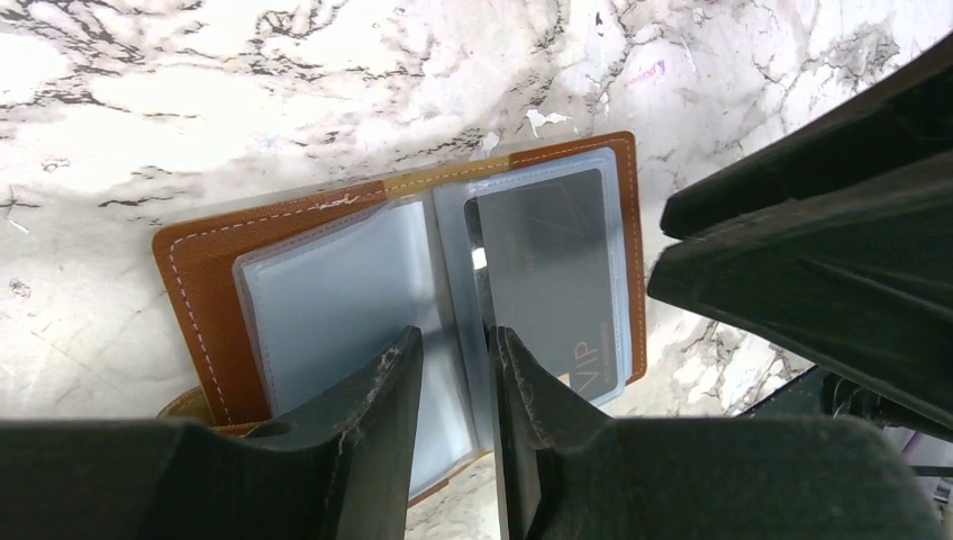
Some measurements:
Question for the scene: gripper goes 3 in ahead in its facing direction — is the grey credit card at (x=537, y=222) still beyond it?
no
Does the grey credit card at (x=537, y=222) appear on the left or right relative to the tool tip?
right
